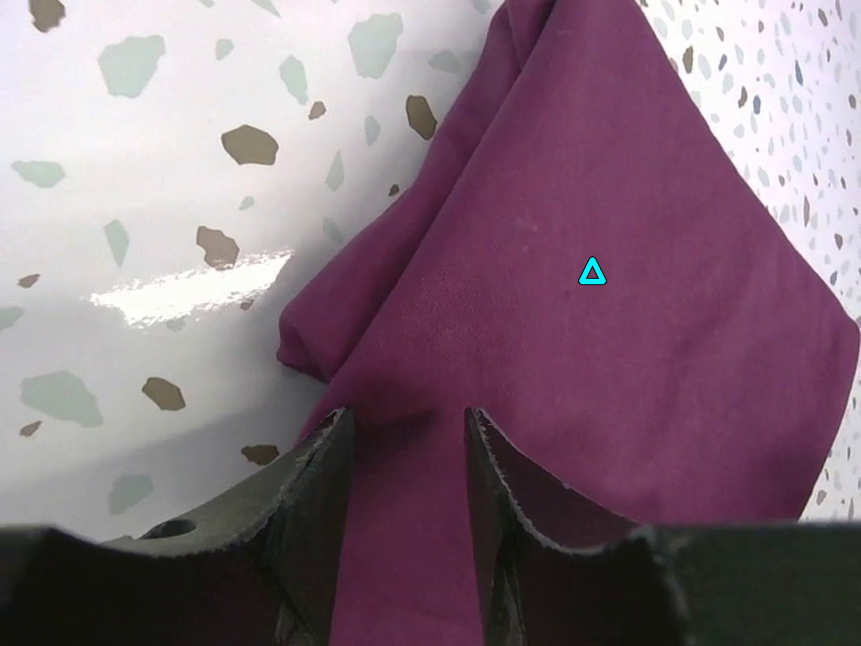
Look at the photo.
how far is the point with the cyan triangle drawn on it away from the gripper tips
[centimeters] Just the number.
8.8

